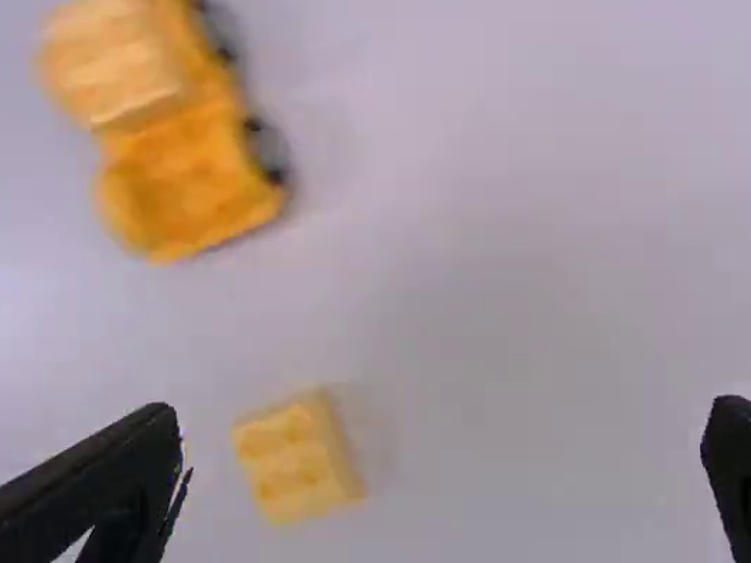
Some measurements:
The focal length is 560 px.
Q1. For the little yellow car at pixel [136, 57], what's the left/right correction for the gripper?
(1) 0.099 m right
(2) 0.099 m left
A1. (2)

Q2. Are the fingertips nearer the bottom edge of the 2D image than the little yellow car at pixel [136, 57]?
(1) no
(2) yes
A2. (2)

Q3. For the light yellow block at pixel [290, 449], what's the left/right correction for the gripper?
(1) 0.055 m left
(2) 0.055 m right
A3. (1)

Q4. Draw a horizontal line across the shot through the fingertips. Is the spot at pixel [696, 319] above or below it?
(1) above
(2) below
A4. (1)

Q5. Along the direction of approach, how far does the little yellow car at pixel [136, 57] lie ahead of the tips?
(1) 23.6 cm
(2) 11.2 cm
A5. (2)

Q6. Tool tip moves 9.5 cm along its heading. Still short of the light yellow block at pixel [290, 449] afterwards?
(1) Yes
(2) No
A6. (2)

